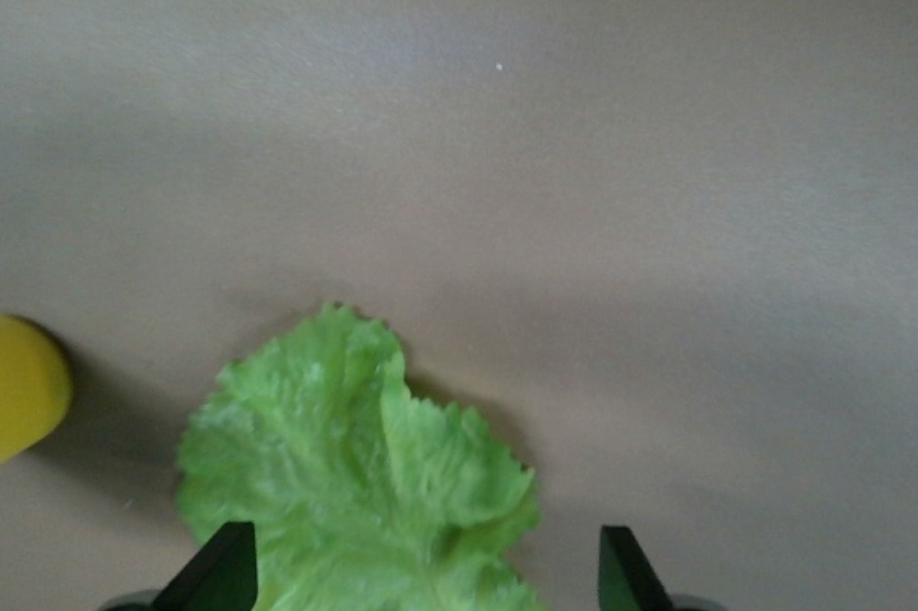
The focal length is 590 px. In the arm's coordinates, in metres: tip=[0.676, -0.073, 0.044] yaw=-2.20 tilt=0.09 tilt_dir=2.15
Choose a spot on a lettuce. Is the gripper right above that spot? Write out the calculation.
Lettuce: at (384, 501)
Spot straight below the gripper: (438, 497)
Error right in the picture ≈ -0.018 m
Error up in the picture ≈ -0.004 m
Picture right, in the arm's axes = (cos(yaw), sin(yaw)) = (cos(-2.20), sin(-2.20)) = (-0.589, -0.808)
Picture up, in the arm's axes = (-sin(yaw), cos(yaw)) = (0.808, -0.589)
Move = error right * picture right + error up * picture up = -0.018 * (-0.589, -0.808) + (-0.004) * (0.808, -0.589) = (0.007, 0.017) m
New position = tip + move = (0.676, -0.073) + (0.007, 0.017) = (0.683, -0.056) m
Distance to move = sqrt(0.007^2 + 0.017^2) = 0.018 m
Lined up (within 0.02 m)? 0.018 < 0.02, so yes
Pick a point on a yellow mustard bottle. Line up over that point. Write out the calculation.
Yellow mustard bottle: at (28, 384)
Spot straight below the gripper: (438, 497)
Error right in the picture ≈ -0.128 m
Error up in the picture ≈ 0.039 m
Picture right, in the arm's axes = (cos(yaw), sin(yaw)) = (cos(-2.20), sin(-2.20)) = (-0.589, -0.808)
Picture up, in the arm's axes = (-sin(yaw), cos(yaw)) = (0.808, -0.589)
Move = error right * picture right + error up * picture up = -0.128 * (-0.589, -0.808) + 0.039 * (0.808, -0.589) = (0.107, 0.080) m
New position = tip + move = (0.676, -0.073) + (0.107, 0.080) = (0.783, 0.007) m
Distance to move = sqrt(0.107^2 + 0.080^2) = 0.134 m
Lined up already (within 0.02 m)? 0.134 >= 0.02, so no
